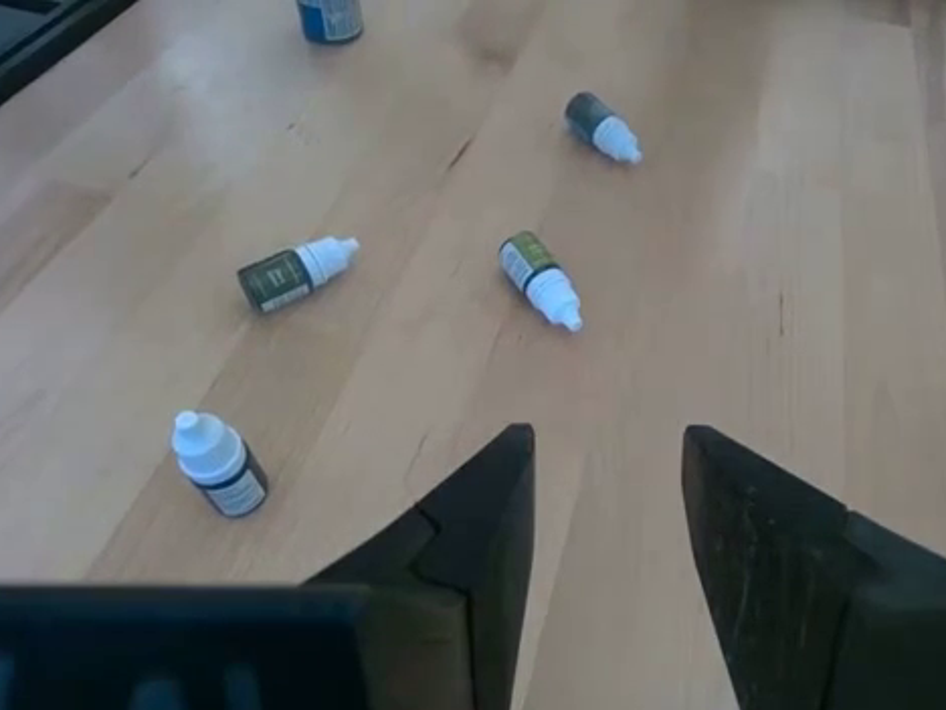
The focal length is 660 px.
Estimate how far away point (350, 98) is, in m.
0.344
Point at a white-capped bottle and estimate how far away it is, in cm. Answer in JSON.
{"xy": [213, 454], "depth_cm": 18.6}
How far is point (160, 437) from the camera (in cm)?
22.6
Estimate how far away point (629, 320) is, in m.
0.270
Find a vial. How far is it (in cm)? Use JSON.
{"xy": [279, 280], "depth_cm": 25.2}
